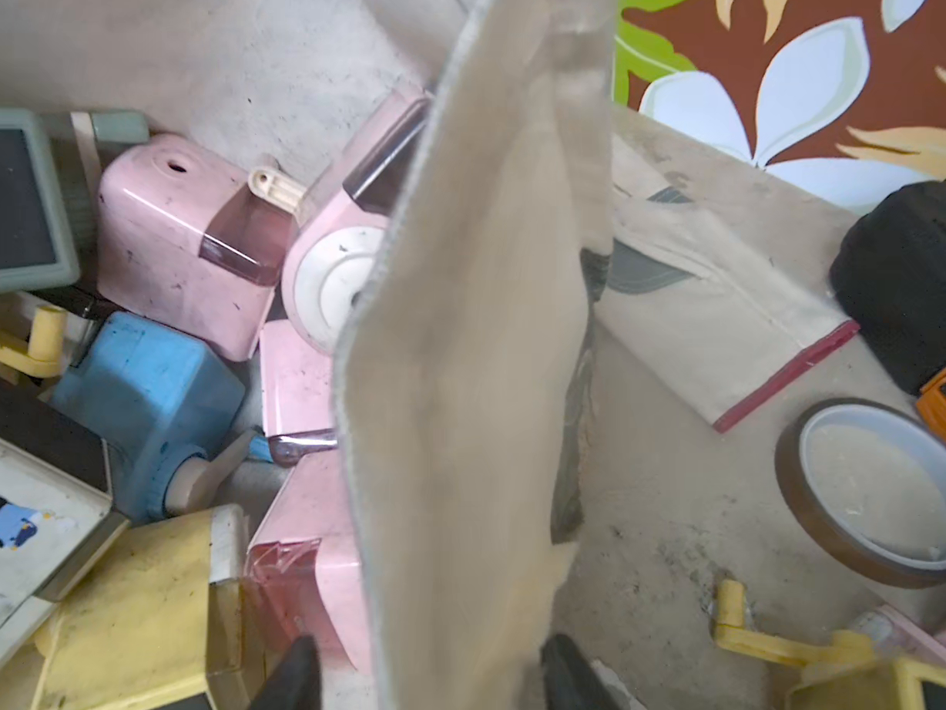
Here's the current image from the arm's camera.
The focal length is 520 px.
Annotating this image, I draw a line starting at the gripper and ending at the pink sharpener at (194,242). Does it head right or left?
left

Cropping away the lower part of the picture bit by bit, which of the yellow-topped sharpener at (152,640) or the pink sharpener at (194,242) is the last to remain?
the pink sharpener

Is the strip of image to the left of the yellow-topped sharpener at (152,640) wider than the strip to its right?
no

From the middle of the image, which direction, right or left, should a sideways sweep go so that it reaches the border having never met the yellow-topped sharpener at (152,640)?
right

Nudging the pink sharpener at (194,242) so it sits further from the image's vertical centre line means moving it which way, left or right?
left

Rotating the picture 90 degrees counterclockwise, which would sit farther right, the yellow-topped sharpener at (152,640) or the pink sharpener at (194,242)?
the yellow-topped sharpener

